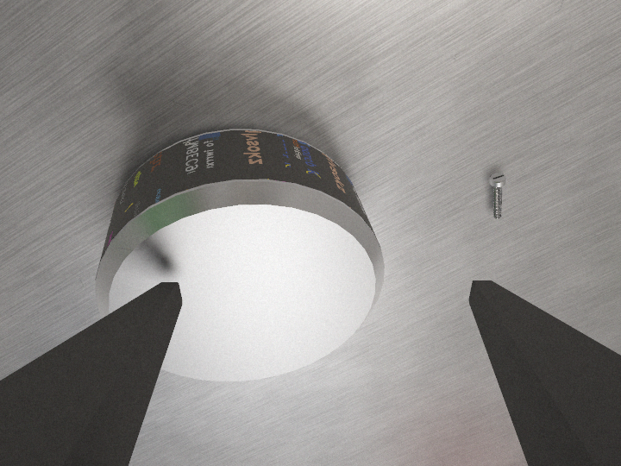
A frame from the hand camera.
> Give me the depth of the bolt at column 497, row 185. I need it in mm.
156 millimetres
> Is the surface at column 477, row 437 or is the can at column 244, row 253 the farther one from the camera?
the surface at column 477, row 437
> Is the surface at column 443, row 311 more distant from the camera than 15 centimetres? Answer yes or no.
yes
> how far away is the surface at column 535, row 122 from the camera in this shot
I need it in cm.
14.8 centimetres
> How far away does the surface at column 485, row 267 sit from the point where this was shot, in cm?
19.3 centimetres
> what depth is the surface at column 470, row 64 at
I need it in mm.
130 millimetres
